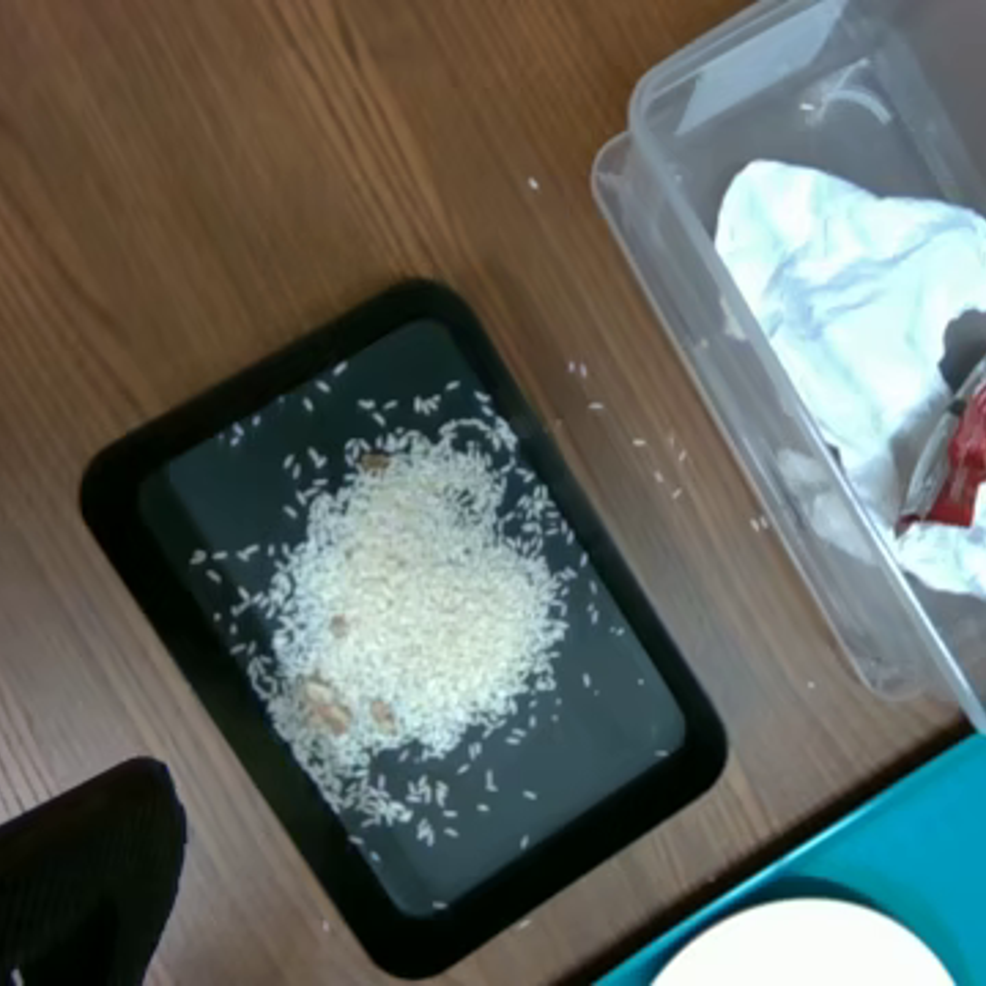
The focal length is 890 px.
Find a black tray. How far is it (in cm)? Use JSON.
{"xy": [617, 757], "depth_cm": 44.0}
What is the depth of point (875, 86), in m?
0.466
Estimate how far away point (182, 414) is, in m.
0.409
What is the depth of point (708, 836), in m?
0.449
